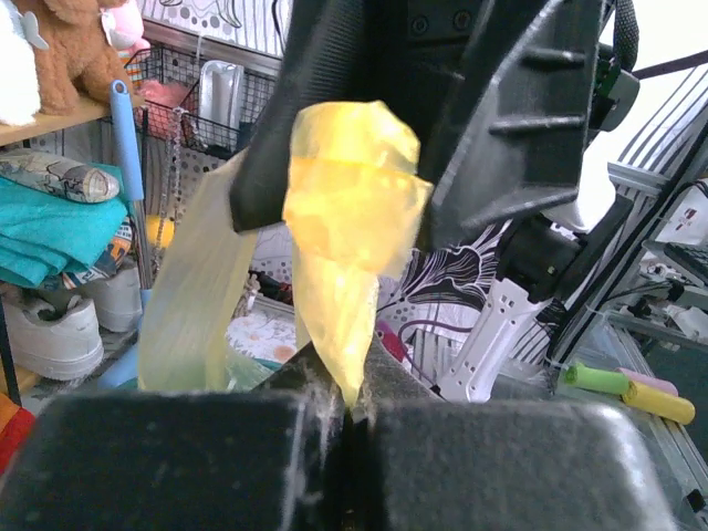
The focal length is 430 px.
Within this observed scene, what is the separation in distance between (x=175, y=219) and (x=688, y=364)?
1401mm

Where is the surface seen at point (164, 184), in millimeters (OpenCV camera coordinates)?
(-404, -188, 914)

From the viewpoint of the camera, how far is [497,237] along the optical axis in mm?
826

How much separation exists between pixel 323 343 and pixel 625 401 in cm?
105.9

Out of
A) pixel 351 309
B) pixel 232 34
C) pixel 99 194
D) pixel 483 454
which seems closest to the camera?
pixel 483 454

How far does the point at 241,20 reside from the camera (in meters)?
0.73

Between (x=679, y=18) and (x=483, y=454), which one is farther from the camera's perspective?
(x=679, y=18)

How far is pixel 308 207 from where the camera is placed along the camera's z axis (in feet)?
0.28

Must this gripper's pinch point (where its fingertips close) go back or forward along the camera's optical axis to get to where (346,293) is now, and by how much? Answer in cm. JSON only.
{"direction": "back", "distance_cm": 6.2}

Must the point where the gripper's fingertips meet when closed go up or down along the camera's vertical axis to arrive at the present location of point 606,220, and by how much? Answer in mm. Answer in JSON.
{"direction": "up", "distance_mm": 69}

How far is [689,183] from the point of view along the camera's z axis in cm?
68.7

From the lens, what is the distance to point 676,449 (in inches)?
33.49

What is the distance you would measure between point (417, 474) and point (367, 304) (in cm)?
5.8

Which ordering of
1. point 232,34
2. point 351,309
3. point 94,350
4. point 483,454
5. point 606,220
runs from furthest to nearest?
1. point 232,34
2. point 94,350
3. point 606,220
4. point 351,309
5. point 483,454

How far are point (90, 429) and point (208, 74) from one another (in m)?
0.76

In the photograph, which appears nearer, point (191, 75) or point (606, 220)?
point (606, 220)

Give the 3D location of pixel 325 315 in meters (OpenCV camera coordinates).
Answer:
(-0.006, 0.009, 0.086)

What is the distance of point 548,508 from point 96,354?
2.334 ft

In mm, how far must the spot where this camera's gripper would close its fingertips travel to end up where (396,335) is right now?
778

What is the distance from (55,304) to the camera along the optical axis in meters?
0.58

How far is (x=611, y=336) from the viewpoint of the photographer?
1.16m

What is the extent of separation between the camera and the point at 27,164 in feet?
1.78

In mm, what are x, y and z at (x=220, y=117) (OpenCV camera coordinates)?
(-218, -253, 702)

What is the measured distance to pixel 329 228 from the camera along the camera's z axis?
0.280 feet

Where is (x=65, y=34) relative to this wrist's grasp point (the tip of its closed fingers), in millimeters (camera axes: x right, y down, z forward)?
(-319, -280, 325)

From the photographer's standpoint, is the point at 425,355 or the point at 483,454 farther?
the point at 425,355
